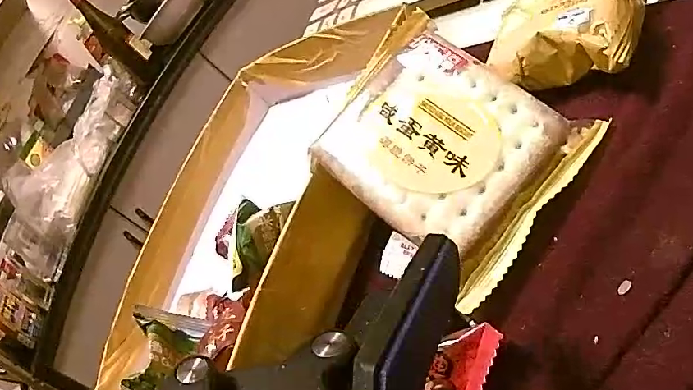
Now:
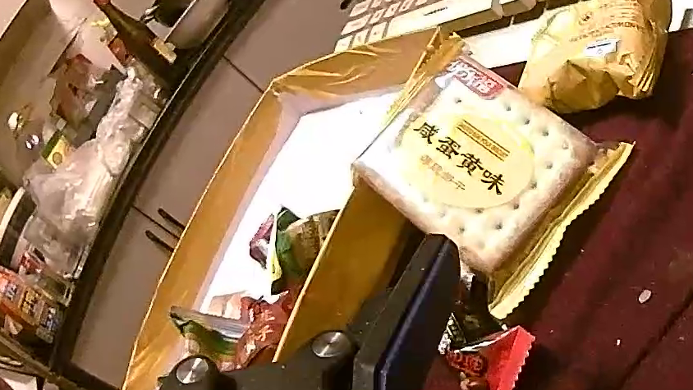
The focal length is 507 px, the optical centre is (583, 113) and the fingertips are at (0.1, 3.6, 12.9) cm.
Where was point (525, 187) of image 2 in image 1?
[491, 169]
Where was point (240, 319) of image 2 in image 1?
[205, 318]
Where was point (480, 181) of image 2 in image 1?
[443, 164]
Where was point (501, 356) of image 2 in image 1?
[467, 356]
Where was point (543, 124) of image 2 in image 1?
[512, 101]
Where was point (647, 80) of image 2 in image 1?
[623, 51]
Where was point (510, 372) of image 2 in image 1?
[477, 373]
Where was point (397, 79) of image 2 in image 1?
[363, 61]
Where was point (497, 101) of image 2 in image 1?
[463, 77]
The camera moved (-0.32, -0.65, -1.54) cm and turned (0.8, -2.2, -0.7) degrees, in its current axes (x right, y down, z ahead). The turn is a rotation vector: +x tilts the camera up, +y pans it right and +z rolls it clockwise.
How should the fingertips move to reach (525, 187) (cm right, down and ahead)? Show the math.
In image 1: (491, 169)
Lens distortion: small
Without the rotation = (491, 169) rotated by (-0.8, 2.2, 0.7) degrees = (510, 175)
Disparity in x = 510 - 525 = -15 px
Pixels from centre = 510 - 583 = -73 px
Depth = (focal length * move right - pixels from centre * move ahead) / disparity = (507 * (-0.32) - (-73) * (-1.54)) / (-15) = (-162.24 - 112.42) / (-15) = -274.66 / (-15) = 18.3 cm
Right of the camera = (x - centre x) * depth / focal length = (525 - 583) * 18.3 / 507 = -2.1 cm
Down from the camera = (y - centre y) * depth / focal length = (187 - 113) * 18.3 / 507 = 2.7 cm
From the fingertips = (right, down, depth) - fingertips = (-2.1, 2.7, 18.3) - (0.1, 3.6, 12.9) = (-2.2, -0.9, 5.4) cm
Would the fingertips close on that exact spot? no
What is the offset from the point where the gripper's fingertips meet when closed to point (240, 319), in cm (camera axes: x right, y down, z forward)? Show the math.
In image 1: (205, 318)
Lens distortion: too large to triangulate
Depth: about 23.2 cm
Right of the camera: about -20.4 cm
Down from the camera: about 12.3 cm
From the fingertips = (right, down, depth) - fingertips = (-20.4, 12.3, 23.2) - (0.1, 3.6, 12.9) = (-20.5, 8.7, 10.3) cm
Would the fingertips close on that exact spot? no
